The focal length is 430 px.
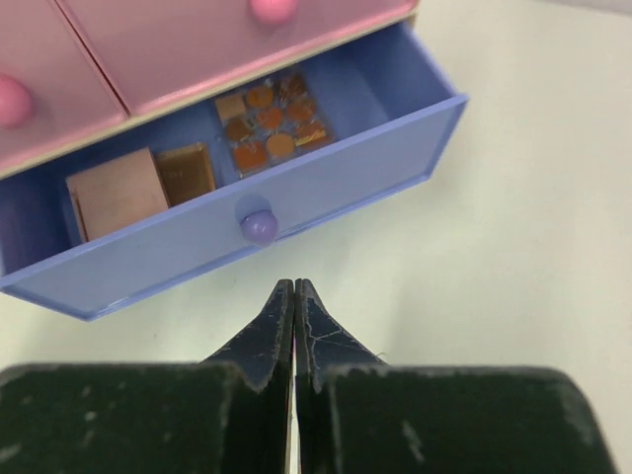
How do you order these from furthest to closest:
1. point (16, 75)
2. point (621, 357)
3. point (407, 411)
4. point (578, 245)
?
point (578, 245) > point (621, 357) > point (16, 75) > point (407, 411)

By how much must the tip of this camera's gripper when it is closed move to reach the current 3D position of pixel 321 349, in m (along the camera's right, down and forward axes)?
(0.009, 0.005, -0.064)

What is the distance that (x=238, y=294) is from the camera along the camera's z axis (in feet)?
1.076

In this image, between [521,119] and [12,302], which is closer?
[12,302]

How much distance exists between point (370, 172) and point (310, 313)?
13.8 centimetres

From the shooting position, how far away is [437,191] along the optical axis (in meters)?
0.360

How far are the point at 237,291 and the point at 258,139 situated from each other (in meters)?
0.122

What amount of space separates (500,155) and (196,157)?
0.845ft

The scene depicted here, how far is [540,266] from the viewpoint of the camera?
1.096ft

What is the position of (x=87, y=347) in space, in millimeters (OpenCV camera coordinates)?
(-173, 83, 313)

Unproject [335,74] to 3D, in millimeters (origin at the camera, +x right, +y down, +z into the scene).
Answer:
(13, -112, 295)

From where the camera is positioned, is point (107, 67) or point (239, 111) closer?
point (107, 67)

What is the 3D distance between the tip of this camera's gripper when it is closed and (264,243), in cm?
7.6

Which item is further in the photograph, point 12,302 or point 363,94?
point 12,302

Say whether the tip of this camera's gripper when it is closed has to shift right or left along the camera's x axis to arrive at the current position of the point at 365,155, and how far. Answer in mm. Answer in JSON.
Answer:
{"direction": "right", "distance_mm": 32}

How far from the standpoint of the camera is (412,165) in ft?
0.798

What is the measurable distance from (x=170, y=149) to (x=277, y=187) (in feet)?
0.360

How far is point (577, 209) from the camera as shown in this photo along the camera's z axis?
35.2 centimetres

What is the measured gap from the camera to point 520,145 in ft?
1.232

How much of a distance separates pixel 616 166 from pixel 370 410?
1.387 feet

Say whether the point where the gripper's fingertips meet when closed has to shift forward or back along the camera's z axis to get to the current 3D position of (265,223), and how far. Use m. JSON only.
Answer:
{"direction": "forward", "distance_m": 0.066}

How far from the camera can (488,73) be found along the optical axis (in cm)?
40.6

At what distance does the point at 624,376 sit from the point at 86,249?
1.142 ft

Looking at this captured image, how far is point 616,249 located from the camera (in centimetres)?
33.8

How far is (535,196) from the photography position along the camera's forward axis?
0.357m

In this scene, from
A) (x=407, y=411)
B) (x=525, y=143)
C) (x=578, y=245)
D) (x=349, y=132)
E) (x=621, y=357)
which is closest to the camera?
(x=407, y=411)

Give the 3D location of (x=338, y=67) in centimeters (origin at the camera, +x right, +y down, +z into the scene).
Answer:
(1.5, -11.8, 29.7)
